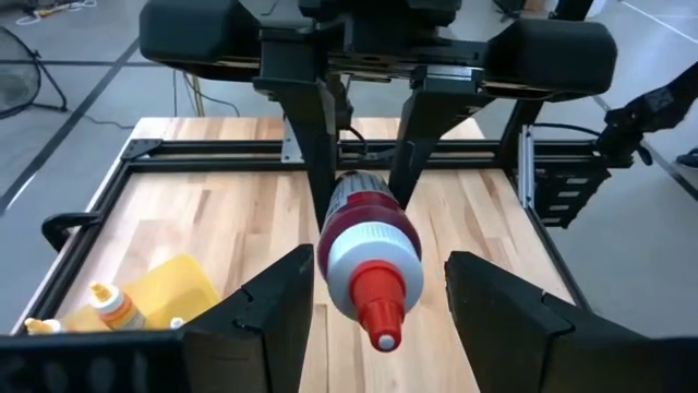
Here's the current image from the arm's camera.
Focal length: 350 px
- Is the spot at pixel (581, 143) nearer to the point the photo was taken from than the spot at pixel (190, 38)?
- no
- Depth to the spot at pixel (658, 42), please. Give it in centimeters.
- about 325.2 cm
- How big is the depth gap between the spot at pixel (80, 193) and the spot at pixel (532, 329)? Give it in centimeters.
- about 170.1 cm
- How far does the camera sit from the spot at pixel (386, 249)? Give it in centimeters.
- about 9.5 cm
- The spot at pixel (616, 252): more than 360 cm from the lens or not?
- no
